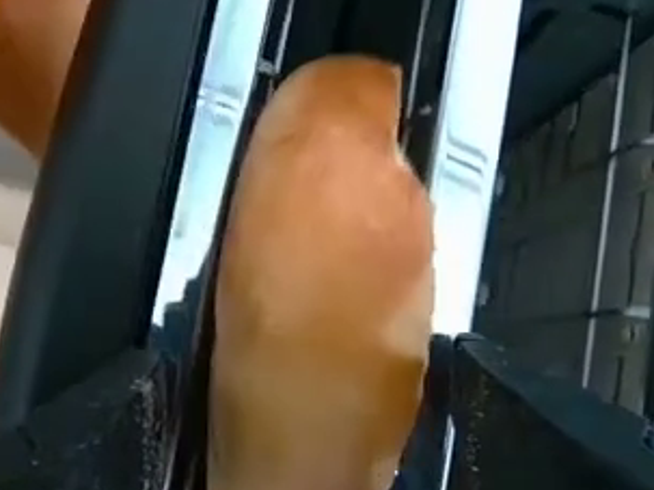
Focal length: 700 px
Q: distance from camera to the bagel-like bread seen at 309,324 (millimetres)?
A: 96 millimetres
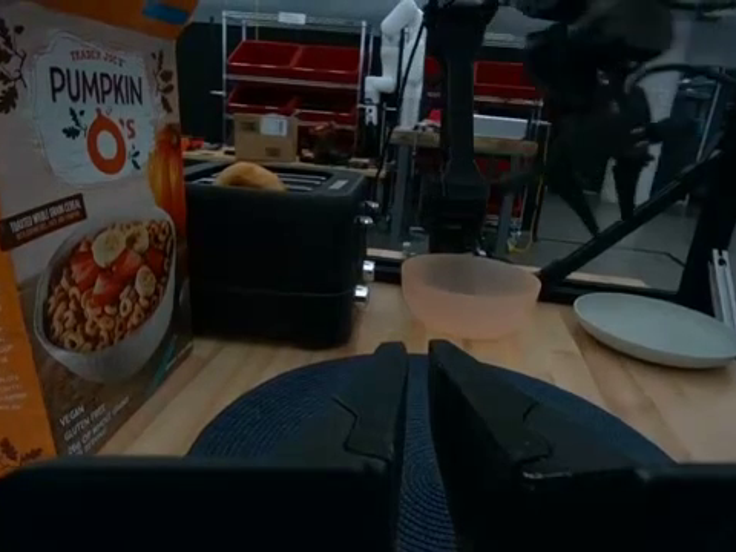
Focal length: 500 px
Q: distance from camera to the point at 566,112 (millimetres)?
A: 470 millimetres
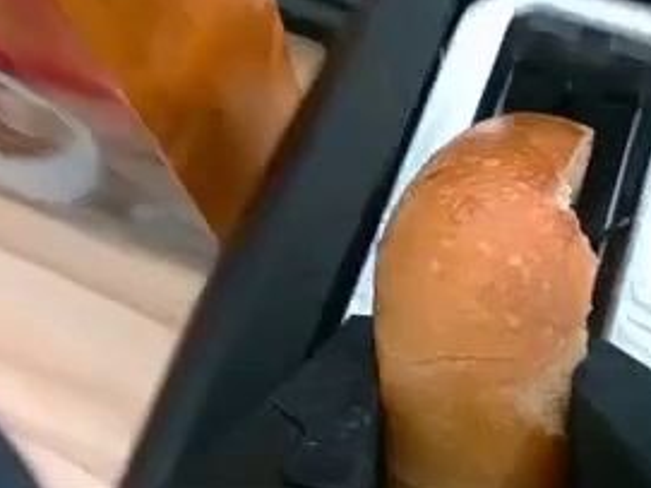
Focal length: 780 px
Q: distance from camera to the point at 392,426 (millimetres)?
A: 85 millimetres
